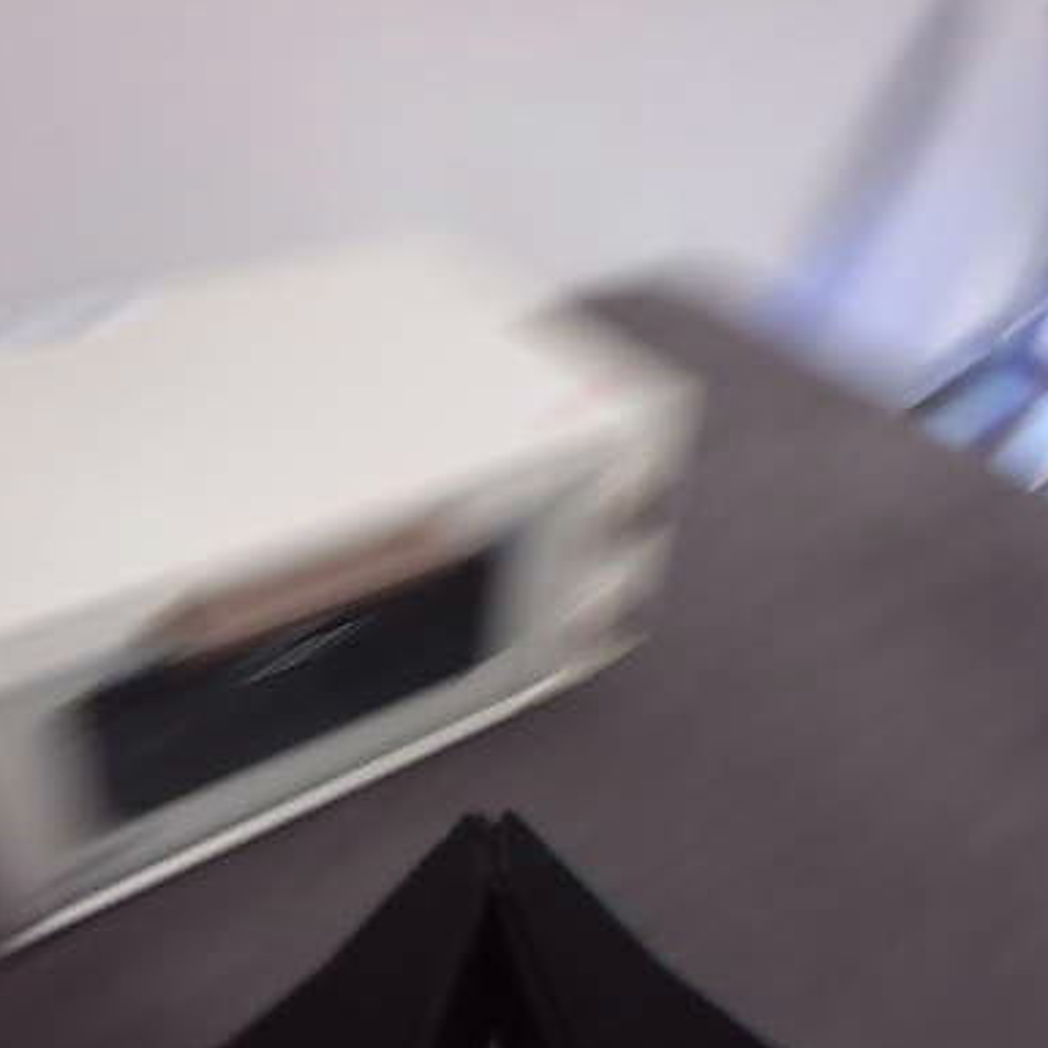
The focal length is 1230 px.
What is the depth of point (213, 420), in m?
0.545
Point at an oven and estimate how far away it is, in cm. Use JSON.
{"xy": [227, 553], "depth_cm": 47.5}
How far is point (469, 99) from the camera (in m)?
0.921
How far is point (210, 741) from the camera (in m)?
0.530
